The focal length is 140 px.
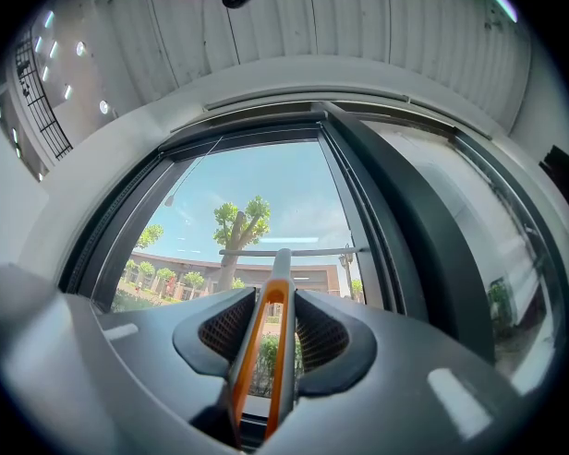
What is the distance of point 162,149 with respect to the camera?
50.6cm

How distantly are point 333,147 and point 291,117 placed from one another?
250 mm

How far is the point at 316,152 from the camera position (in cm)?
46.7

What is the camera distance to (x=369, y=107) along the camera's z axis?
2.732 ft

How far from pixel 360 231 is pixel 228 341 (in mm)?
226

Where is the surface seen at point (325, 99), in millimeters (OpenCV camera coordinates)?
(197, -588, 488)

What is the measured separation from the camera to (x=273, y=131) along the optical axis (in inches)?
18.22

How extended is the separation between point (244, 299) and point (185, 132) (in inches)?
38.29

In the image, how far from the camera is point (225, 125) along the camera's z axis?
0.472 meters

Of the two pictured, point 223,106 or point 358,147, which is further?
point 223,106

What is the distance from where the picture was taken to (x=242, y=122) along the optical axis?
1.529ft

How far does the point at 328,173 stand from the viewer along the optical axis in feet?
1.276

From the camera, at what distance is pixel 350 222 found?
260 mm

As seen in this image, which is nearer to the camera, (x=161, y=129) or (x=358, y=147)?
(x=358, y=147)

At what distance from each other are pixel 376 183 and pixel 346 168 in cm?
8.4

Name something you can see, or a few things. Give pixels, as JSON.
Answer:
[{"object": "squeegee handle", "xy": [264, 340]}]

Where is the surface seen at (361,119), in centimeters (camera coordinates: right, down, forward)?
(67.1, -91.3, 92.2)

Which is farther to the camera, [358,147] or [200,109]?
[200,109]
